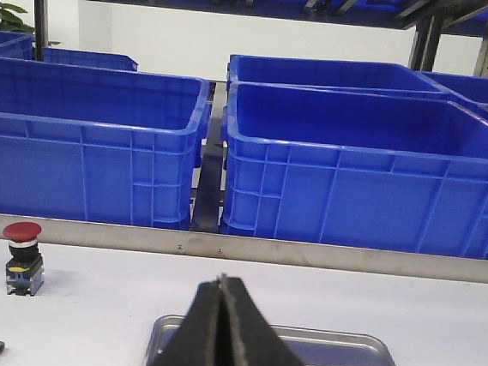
[request] the move, not forward, that aims the claw at the tray seen at (x=356, y=363)? In mm, please. Roughly is fine.
[reply] right: 131 mm and down: 221 mm
[request] Determine the axial distance between the fingertips and the tray seen at (x=356, y=363). In mm, please. Roughly is fine.
[reply] 227 mm
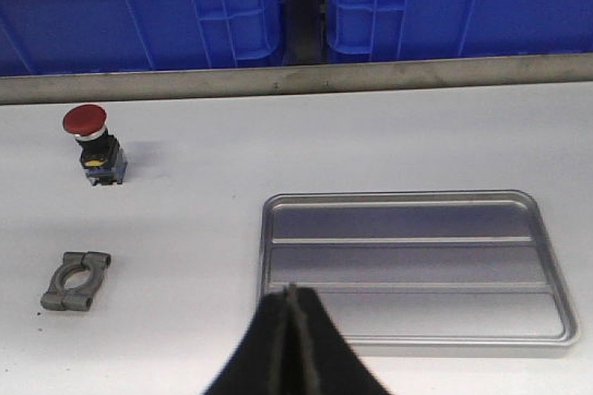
[request] Determine the axial distance between the fingertips and the tray seen at (x=417, y=271). In mm, please. Roughly is fine.
[reply] 281 mm
